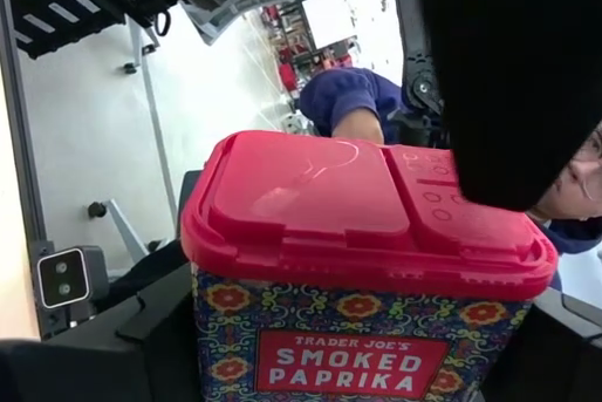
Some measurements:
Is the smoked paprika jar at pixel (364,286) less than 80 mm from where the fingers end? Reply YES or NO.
YES.

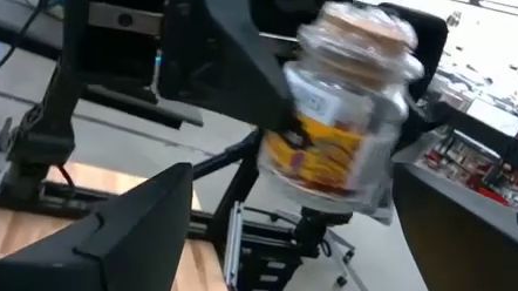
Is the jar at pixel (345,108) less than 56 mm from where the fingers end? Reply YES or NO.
YES.

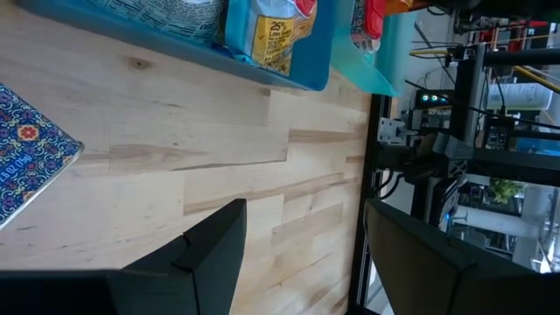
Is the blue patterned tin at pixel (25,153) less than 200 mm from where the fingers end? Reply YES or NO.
YES.

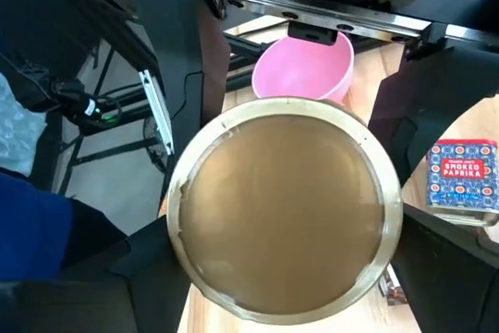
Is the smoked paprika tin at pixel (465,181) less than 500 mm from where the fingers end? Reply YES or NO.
YES.

